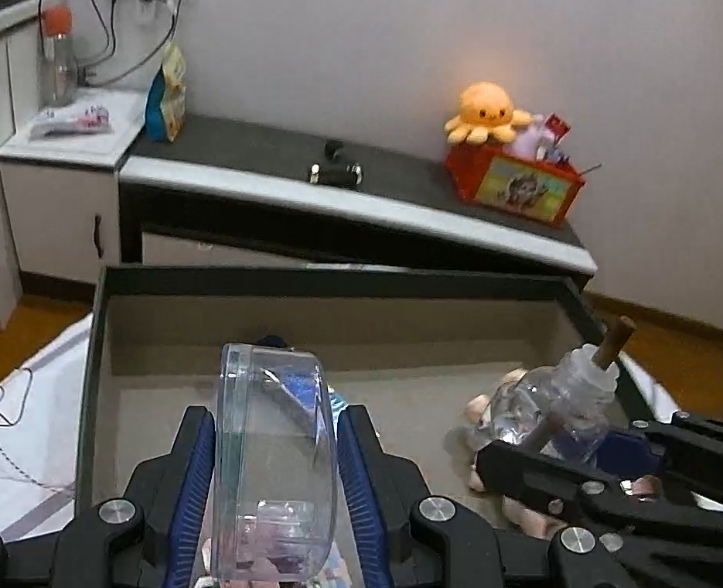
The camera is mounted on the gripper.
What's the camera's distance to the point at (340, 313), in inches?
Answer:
around 9.8 in
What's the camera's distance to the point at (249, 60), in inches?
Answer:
around 42.7 in
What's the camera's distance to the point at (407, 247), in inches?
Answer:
around 41.6 in
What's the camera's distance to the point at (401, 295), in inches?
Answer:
around 10.1 in
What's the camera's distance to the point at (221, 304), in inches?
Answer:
around 8.7 in
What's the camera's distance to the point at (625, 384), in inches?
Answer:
around 9.8 in
